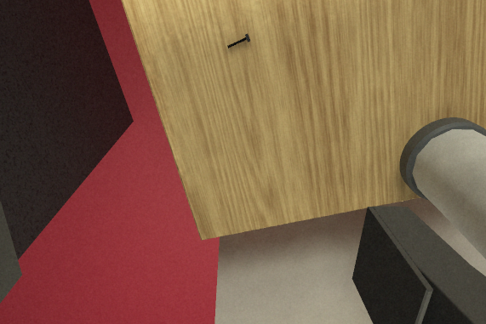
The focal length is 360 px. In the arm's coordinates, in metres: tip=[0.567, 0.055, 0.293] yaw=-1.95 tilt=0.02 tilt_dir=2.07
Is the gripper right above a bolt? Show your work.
Bolt: pixel (240, 41)
Going straight down, the gripper lands at: (219, 67)
Gap right in the picture ≈ 0.018 m
Gap up in the picture ≈ 0.024 m
Picture right, in the arm's axes = (cos(yaw), sin(yaw)) = (cos(-1.95), sin(-1.95)) = (-0.370, -0.929)
Picture up, in the arm's axes = (-sin(yaw), cos(yaw)) = (0.929, -0.370)
Move = gap right × picture right + gap up × picture up = 0.018 × (-0.370, -0.929) + 0.024 × (0.929, -0.370) = (0.016, -0.026) m
Target = tip + move = (0.567, 0.055) + (0.016, -0.026) = (0.583, 0.029) m
Length of the move = √(0.016² + (-0.026)²) = 0.031 m
Lined up (within 0.02 m)? 0.031 ≥ 0.02, so no
